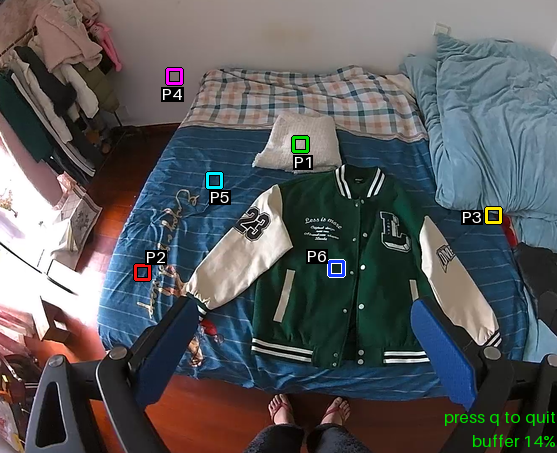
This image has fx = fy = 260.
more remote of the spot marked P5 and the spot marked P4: The spot marked P4.
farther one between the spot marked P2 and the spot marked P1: The spot marked P1.
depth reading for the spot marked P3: 0.690 m.
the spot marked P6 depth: 0.661 m.
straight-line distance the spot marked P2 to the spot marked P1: 0.659 m.
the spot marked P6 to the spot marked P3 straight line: 0.629 m.
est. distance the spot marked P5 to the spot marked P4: 0.976 m.
